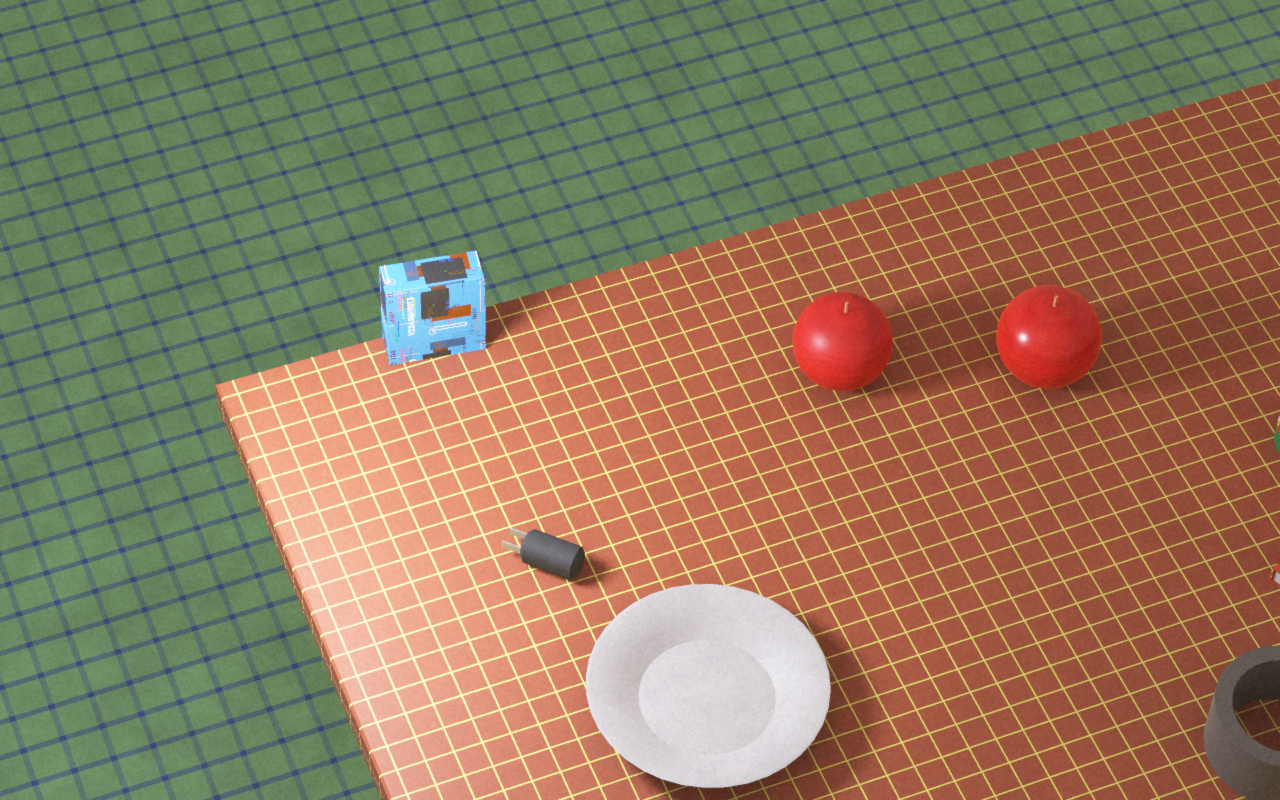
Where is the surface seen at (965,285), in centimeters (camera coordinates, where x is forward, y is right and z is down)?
(262.2, 24.8, -8.7)

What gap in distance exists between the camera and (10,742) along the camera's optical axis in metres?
3.366

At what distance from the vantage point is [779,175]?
152.10 inches

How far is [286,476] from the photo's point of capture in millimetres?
2491

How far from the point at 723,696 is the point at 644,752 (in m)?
0.077

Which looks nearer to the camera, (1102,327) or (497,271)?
(1102,327)

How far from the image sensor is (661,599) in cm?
240.8

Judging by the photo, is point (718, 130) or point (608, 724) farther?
point (718, 130)

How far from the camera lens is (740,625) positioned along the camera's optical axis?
240.6cm

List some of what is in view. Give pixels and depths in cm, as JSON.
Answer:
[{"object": "box", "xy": [433, 307], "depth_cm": 251.8}, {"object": "plug", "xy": [548, 553], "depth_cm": 242.5}]

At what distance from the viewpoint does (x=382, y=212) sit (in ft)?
12.509

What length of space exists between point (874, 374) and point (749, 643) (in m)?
0.245

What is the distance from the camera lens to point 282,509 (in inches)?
97.33

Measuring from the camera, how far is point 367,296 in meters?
3.736

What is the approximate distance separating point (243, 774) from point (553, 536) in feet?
3.303

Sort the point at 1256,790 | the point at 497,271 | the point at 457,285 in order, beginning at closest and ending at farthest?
the point at 1256,790, the point at 457,285, the point at 497,271

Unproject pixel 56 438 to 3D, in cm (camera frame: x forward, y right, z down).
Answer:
(360.3, -61.2, 4.0)

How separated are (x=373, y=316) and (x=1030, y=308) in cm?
133.0
